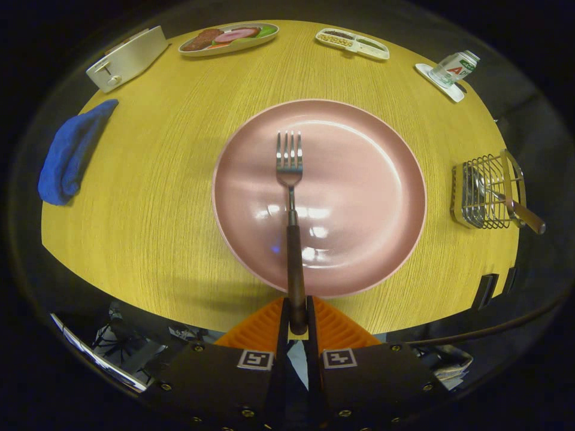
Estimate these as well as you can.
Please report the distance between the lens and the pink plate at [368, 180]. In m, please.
Around 0.184 meters.
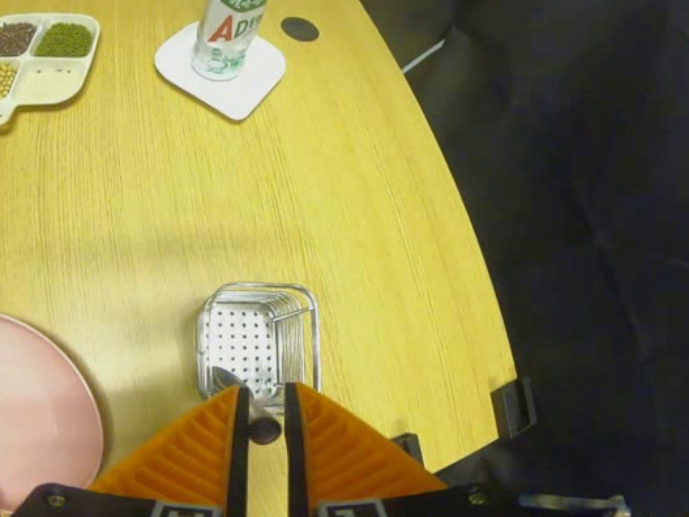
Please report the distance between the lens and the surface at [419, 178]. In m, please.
Around 0.532 meters.
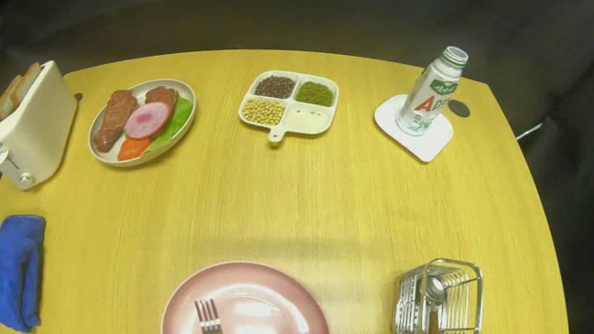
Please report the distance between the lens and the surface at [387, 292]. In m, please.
Around 0.348 meters.
